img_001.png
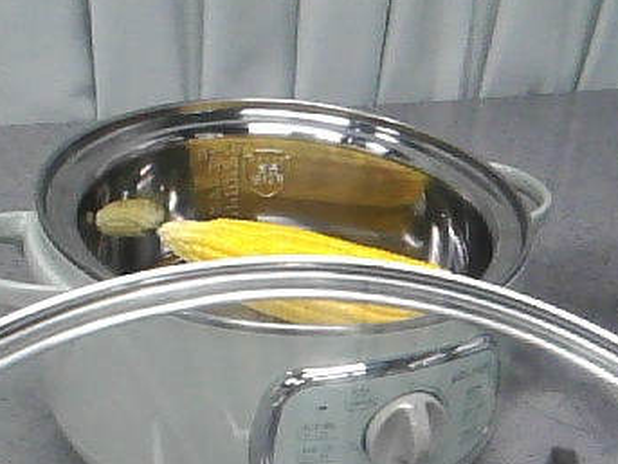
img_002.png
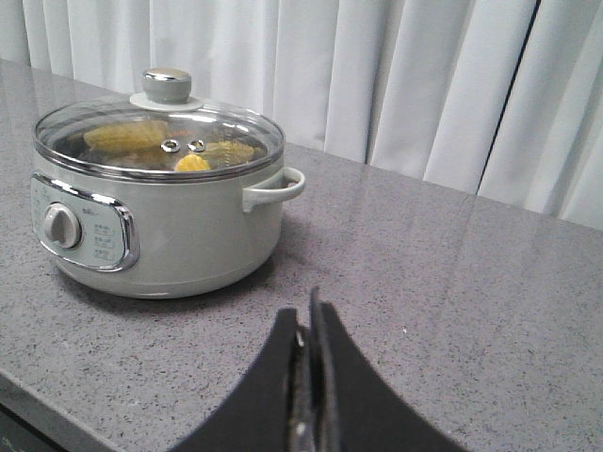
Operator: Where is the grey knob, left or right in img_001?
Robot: right
